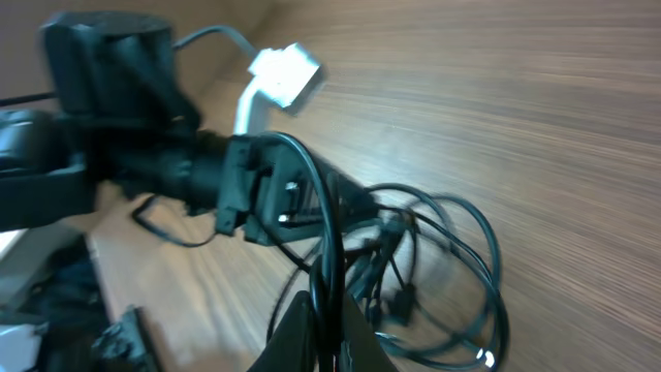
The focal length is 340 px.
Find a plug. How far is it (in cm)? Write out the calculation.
Pixel: (400, 305)
Edge pixels: (395, 322), (407, 284)
Size in the image = √((407 - 395)² + (322 - 284)²) = 40 px
Real size ≈ 3.8 cm
Distance from the camera = focal length × real size / size in the image = 340 × 3.8 / 40 = 32.3 cm
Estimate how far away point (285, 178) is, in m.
0.207
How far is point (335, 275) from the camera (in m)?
0.096
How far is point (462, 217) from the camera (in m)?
0.342
